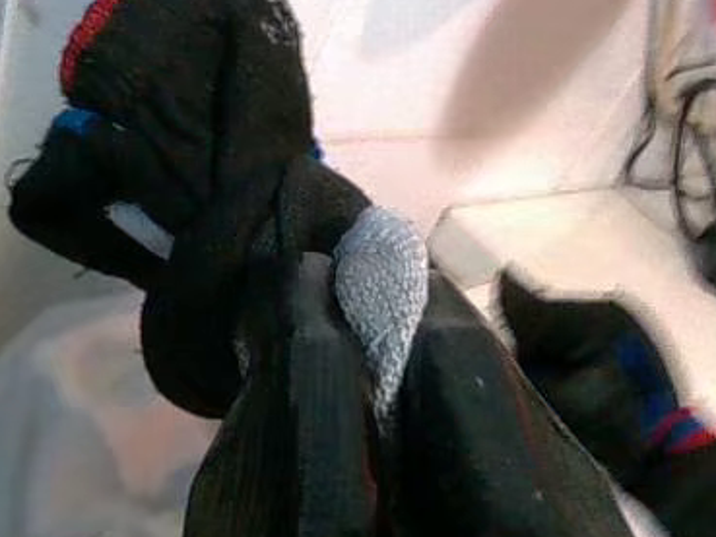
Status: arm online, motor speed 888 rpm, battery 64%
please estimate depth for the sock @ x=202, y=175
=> 12.2 cm
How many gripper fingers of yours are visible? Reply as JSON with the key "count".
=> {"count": 2}
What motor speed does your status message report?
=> 888 rpm
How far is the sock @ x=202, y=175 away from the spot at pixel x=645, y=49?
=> 39.4 cm
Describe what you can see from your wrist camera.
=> My dark gripper fingers are in the foreground, with black and grey sock fabric bunched at their tips. Another dark piece with blue and red bands lies to the right on a pale surface. Some dark cable-like loops are visible at the upper right edge.
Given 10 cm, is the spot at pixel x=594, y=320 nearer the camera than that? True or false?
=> false
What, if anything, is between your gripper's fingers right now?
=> A black sock with a grey patch is pinched between my gripper's fingers.
